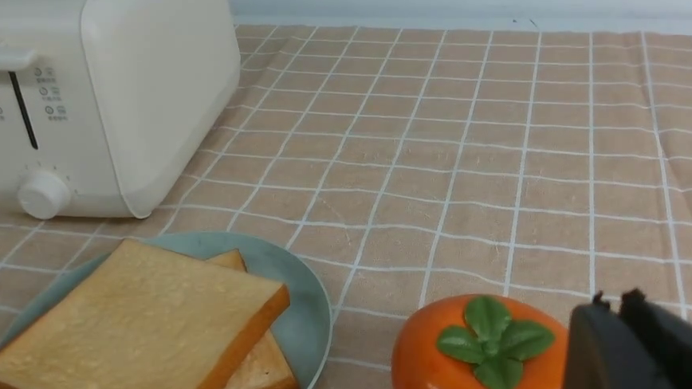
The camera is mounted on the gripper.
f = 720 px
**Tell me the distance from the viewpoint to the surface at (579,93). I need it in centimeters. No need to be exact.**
64cm

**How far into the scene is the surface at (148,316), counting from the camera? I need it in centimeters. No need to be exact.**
40cm

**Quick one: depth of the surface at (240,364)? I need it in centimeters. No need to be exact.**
38cm

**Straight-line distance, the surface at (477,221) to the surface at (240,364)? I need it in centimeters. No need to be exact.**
20cm

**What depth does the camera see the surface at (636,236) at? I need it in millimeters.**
477mm

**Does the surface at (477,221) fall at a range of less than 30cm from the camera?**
no

